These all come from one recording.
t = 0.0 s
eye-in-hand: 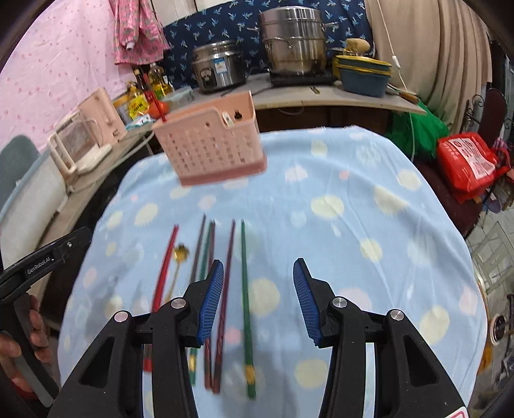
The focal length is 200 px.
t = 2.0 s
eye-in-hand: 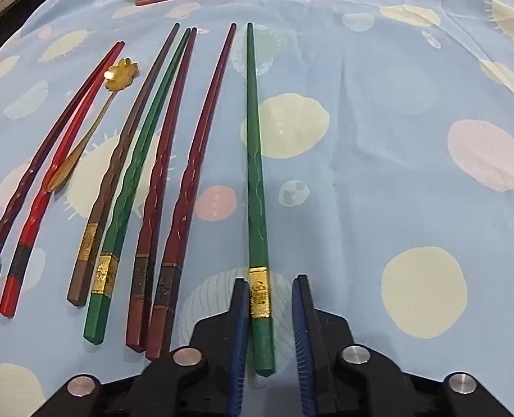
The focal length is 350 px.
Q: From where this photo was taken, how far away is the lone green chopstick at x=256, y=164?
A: 16.5 cm
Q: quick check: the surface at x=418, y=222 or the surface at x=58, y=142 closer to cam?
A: the surface at x=418, y=222
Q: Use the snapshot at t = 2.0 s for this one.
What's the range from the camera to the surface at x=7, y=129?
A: 23.2 cm
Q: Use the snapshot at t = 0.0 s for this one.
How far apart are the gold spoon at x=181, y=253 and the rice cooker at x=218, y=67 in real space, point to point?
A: 85.7 cm
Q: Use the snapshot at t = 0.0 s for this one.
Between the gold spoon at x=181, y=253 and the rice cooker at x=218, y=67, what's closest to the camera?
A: the gold spoon
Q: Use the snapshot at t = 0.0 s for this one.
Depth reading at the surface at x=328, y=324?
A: 6.6 cm
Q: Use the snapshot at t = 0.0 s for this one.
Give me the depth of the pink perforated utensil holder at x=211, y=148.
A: 33.4 cm
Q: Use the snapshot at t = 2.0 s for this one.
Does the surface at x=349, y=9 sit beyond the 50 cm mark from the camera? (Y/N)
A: N
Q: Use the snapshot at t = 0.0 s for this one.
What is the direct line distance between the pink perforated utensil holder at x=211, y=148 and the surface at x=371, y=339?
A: 34.8 cm
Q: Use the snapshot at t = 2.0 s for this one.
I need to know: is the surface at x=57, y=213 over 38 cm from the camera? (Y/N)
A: N
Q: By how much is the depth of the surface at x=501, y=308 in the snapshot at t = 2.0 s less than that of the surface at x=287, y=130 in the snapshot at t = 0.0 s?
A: 64.4 cm
